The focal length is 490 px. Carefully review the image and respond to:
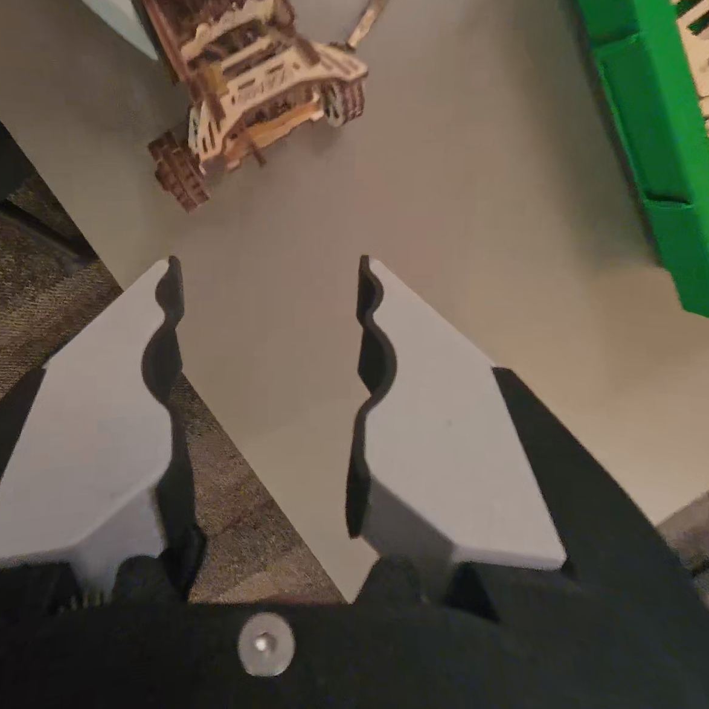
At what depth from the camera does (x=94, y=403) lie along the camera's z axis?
0.253ft

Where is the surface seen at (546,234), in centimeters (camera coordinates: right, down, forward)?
(9.9, -6.6, 27.5)

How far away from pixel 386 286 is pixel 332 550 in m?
0.22

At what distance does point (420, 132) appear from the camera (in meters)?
0.24

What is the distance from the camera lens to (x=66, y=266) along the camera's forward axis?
0.78 m

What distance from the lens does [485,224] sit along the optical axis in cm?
26.2

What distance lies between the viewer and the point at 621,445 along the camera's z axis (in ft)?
1.11

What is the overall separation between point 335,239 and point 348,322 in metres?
0.04

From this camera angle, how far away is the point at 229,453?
100.8 centimetres

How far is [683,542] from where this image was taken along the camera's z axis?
4.787 feet

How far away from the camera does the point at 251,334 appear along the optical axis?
242 mm

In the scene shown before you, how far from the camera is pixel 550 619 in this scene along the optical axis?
0.06m

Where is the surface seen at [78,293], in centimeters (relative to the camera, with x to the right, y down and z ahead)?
(-50.5, -11.2, 80.6)

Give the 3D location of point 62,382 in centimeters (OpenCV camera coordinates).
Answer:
(-5.2, 0.5, 8.0)

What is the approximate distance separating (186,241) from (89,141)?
6.1cm
